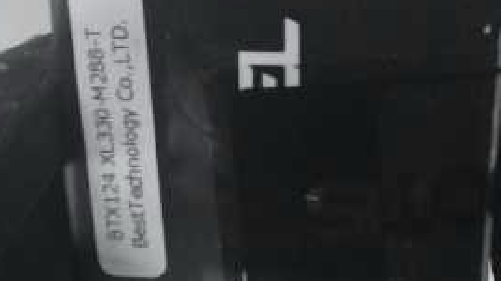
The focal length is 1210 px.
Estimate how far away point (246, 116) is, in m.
0.130
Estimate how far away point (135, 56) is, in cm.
12.9
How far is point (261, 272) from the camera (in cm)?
13.8
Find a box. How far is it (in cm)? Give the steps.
Location: (278, 13)
Opposite edges: (73, 120), (496, 120)
Size in the image = 496 - 73 = 423 px
True size: about 4.6 cm
Depth = focal length * true size / size in the image = 1210 * 4.6 / 423 = 13.2 cm
